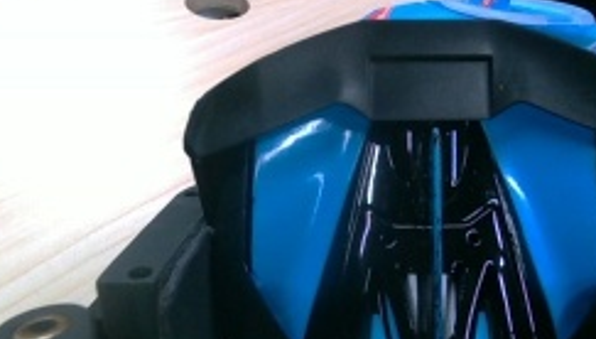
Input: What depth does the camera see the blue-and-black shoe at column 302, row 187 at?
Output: 75 millimeters
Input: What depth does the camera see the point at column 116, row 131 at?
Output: 323 millimeters
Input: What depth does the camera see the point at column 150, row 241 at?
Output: 78 millimeters
